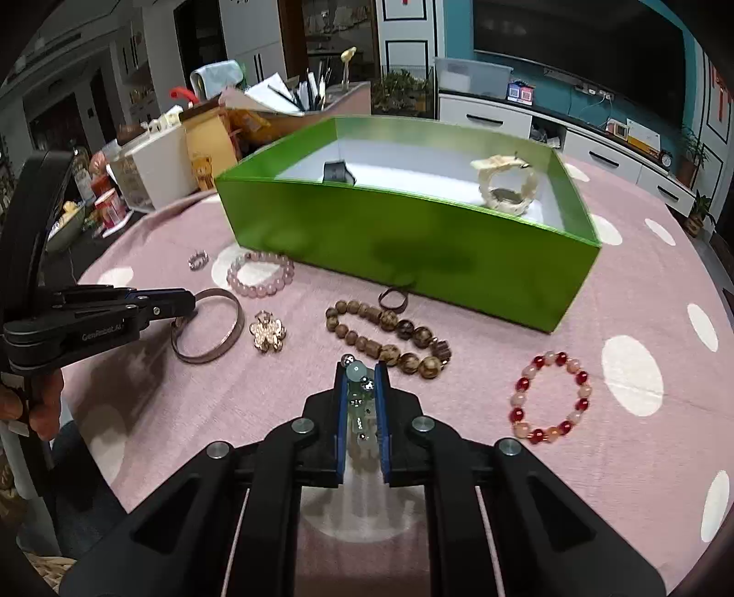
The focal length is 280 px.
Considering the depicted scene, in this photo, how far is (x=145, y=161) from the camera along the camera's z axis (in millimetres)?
281

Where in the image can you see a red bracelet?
[551,395]

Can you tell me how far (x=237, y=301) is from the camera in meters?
0.194

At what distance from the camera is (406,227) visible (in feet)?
0.508

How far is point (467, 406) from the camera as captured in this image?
0.136m

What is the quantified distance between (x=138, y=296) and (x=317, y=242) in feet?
0.442

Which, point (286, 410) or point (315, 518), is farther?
point (286, 410)

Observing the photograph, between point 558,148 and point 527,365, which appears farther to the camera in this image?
point 558,148

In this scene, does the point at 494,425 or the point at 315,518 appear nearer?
the point at 315,518

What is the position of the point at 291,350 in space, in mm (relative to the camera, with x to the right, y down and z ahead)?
(-45, 32, 170)

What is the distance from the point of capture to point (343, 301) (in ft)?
0.610

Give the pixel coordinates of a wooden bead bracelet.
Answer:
(390, 349)

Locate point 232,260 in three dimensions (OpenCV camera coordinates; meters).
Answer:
(-0.119, -0.035, 0.237)

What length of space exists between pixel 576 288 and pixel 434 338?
0.091 meters

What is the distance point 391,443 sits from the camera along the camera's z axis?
7.0 cm

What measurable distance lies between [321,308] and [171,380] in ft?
0.393

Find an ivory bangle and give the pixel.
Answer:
[505,188]

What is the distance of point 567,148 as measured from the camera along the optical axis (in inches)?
48.04

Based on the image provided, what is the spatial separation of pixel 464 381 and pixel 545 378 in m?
0.054

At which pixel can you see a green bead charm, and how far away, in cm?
[356, 373], 12.1 cm

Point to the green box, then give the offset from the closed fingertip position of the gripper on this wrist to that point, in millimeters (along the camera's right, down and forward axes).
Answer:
[413,248], offset (29, -66, 35)

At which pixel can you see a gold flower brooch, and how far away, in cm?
(267, 331), 16.5 cm

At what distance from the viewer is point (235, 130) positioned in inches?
15.83
